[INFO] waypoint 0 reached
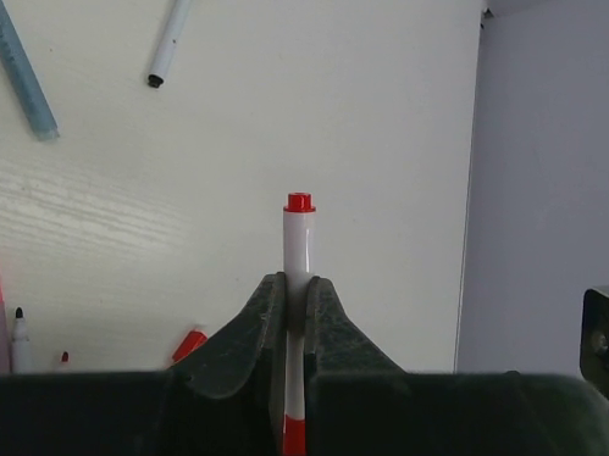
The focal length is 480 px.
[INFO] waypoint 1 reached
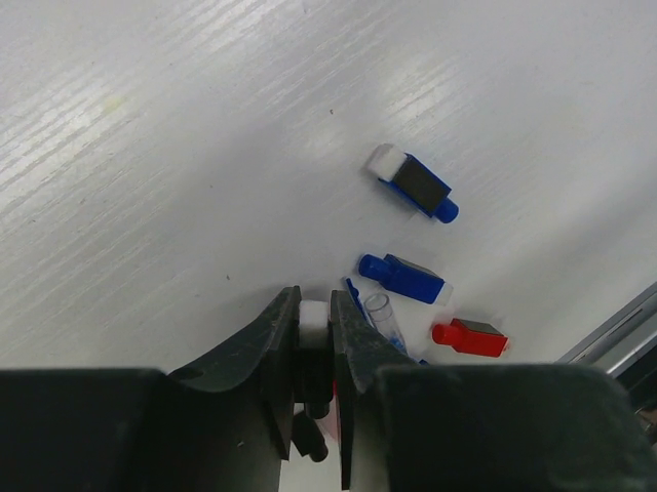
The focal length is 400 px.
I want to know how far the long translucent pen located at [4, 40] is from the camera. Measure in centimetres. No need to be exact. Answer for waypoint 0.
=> 24 centimetres
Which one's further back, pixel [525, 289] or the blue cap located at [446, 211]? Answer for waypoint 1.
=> pixel [525, 289]
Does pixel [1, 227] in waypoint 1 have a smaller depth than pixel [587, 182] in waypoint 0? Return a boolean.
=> true
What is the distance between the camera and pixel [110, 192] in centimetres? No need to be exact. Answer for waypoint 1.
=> 12 centimetres
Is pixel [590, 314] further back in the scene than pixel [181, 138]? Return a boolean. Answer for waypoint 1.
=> true
